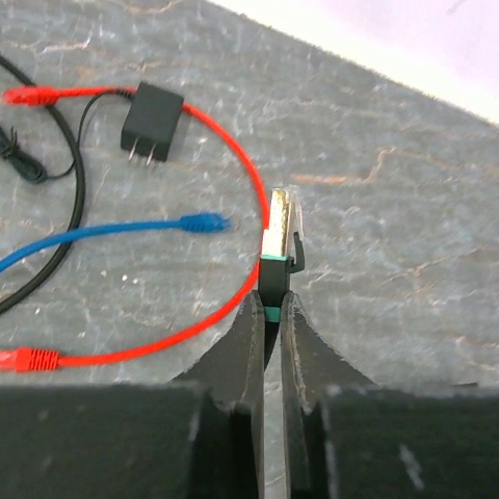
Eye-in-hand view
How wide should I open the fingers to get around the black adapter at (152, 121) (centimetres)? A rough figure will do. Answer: 4 cm
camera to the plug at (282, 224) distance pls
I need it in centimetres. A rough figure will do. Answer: 14 cm
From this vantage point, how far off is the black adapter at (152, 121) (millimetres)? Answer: 327 mm
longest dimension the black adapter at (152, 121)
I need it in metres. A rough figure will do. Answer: 0.05 m
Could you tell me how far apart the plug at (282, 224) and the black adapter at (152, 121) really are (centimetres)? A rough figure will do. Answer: 23 cm
